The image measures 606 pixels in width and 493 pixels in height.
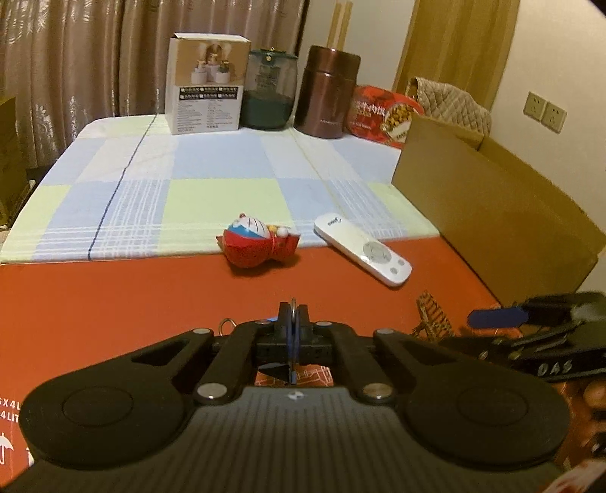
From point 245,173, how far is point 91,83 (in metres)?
1.276

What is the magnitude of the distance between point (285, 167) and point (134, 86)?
3.642 ft

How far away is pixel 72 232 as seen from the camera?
0.235 m

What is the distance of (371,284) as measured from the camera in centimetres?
26.8

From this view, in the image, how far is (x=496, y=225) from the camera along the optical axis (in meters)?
0.271

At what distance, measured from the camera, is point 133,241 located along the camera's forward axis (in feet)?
0.813

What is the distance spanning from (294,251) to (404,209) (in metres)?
0.218

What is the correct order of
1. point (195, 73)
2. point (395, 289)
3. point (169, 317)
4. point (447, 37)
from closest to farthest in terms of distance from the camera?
point (169, 317) < point (395, 289) < point (195, 73) < point (447, 37)

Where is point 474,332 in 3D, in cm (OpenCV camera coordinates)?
(18.3, 9.4, 23.6)

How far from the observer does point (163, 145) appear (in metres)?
0.417

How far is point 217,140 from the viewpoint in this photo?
1.521 feet

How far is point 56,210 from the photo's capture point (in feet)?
0.824

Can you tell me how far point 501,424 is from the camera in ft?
0.125

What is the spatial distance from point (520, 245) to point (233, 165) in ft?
1.298

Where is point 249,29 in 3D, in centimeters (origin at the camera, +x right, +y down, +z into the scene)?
(-21.7, -99.6, 105.0)

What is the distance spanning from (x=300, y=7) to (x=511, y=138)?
112.0cm

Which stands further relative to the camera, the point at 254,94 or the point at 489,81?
the point at 489,81

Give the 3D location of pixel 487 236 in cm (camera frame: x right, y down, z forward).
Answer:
(23.3, -0.6, 28.6)

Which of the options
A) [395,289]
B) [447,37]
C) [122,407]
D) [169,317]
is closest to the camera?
[122,407]

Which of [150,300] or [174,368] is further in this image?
[150,300]

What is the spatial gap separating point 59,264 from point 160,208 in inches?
5.22

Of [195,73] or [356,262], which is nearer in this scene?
[356,262]

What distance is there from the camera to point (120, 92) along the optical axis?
1.013 m
